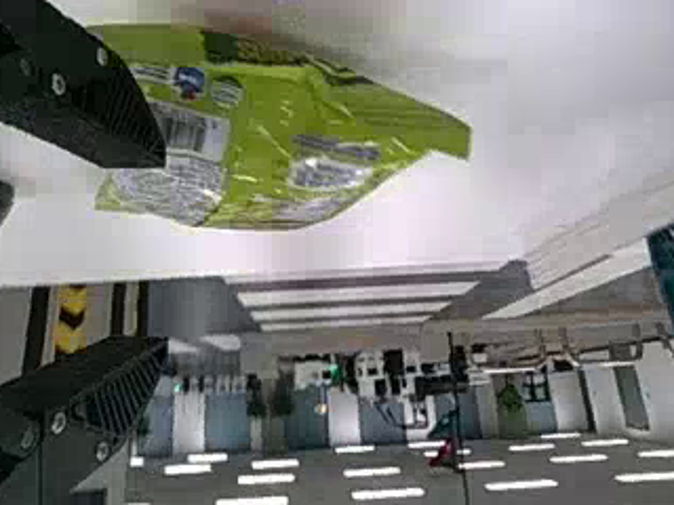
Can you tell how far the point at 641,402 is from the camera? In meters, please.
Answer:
Estimated at 11.664 meters.
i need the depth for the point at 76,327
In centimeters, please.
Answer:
About 215.3 centimeters.
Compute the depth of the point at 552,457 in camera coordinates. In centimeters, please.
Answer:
Somewhere near 1019.1 centimeters.
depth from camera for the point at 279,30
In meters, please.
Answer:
0.226 meters from the camera.
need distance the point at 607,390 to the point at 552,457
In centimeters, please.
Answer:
Approximately 367.2 centimeters.
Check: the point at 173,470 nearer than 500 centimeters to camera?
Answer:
No
